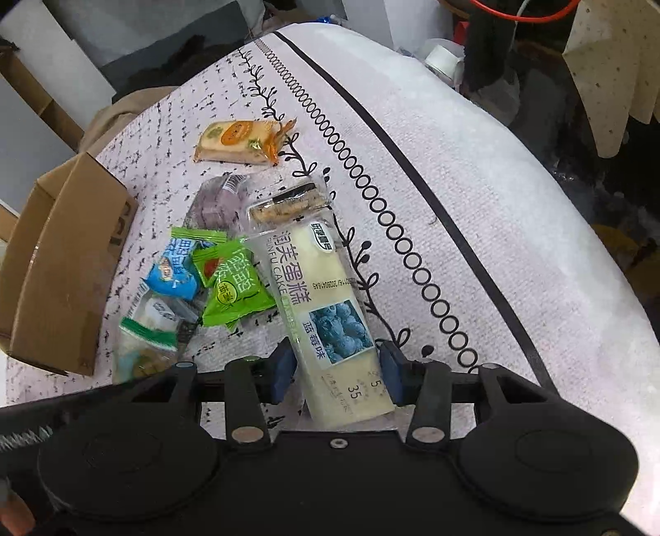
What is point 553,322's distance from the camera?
0.136 meters

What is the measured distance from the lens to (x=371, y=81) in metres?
0.236

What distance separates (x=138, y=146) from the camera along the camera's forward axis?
1.138 feet

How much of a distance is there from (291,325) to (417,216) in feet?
0.328

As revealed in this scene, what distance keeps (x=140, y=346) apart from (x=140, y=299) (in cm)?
4.2

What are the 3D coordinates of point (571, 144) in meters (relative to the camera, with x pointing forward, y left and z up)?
(0.502, -0.525, 0.285)

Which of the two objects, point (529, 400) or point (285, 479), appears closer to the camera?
point (285, 479)

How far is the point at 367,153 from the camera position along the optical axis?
20.8 centimetres

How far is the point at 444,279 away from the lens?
0.547ft

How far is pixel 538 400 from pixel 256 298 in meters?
0.151

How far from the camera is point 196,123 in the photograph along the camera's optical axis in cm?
31.2

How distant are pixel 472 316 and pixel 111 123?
3.172 feet

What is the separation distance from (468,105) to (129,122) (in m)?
0.800

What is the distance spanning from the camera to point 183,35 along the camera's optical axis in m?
1.217

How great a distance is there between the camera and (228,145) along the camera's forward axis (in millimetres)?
232

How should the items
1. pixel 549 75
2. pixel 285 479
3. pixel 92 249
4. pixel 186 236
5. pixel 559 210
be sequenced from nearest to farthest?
pixel 285 479
pixel 559 210
pixel 186 236
pixel 92 249
pixel 549 75

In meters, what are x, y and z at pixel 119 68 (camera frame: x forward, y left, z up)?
(1.129, 1.262, 1.164)

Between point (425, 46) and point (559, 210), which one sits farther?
point (425, 46)

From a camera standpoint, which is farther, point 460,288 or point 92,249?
point 92,249

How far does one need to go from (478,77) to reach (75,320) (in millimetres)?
742

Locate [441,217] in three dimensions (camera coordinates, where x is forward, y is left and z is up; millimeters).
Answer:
(178, -63, 33)

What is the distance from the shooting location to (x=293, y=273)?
161mm

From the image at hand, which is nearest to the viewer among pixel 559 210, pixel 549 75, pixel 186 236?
pixel 559 210
